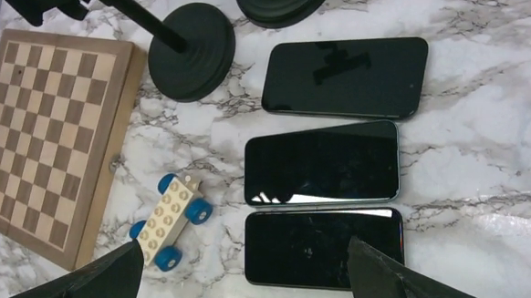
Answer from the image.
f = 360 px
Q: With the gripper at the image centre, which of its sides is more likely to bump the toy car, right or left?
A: Left.
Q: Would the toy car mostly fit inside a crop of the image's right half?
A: No.
